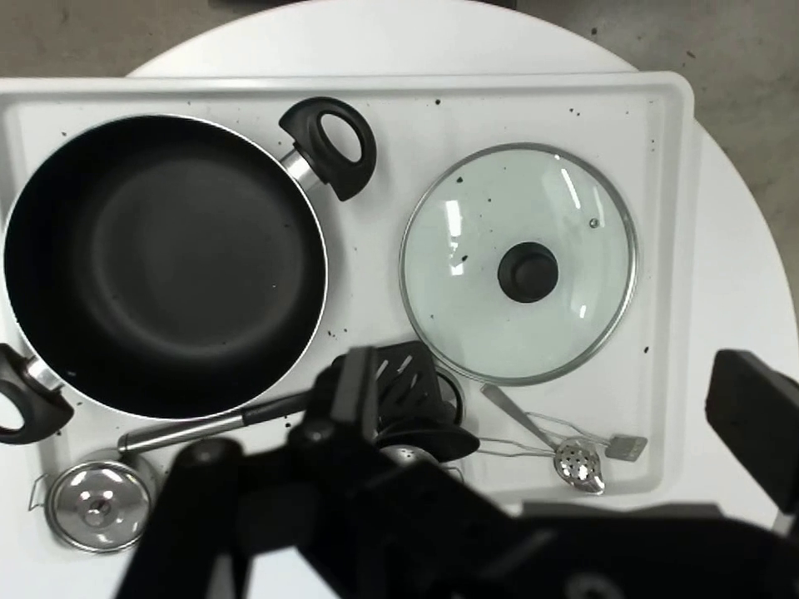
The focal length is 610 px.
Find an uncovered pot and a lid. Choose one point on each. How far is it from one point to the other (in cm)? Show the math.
Uncovered pot: at (171, 262), depth: about 58.9 cm
Lid: at (470, 292), depth: about 63.9 cm
Difference across the image: about 29.4 cm
Depth difference = 63.9 - 58.9 = 5.0 cm
Total distance = sqrt(difference across the image^2 + depth difference^2) = sqrt(29.4^2 + 5.0^2) = 29.8 cm
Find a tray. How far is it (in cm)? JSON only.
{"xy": [677, 250], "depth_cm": 64.8}
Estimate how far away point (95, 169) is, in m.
0.529
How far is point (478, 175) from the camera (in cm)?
61.6
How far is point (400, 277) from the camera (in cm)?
62.2
